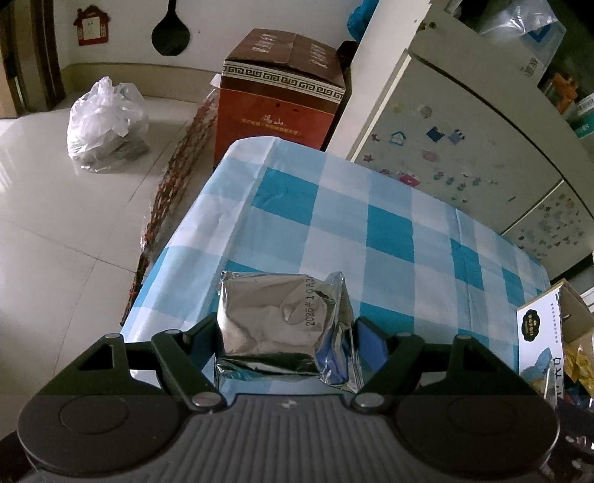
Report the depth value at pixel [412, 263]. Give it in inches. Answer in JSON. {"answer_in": 9.8}
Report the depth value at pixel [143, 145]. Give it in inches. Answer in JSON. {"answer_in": 23.2}
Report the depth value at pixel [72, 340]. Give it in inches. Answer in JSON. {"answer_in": 14.4}
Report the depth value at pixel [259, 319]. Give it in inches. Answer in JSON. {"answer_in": 5.1}
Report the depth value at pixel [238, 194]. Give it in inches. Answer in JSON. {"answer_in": 9.4}
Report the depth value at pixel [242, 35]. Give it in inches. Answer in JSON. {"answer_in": 21.9}
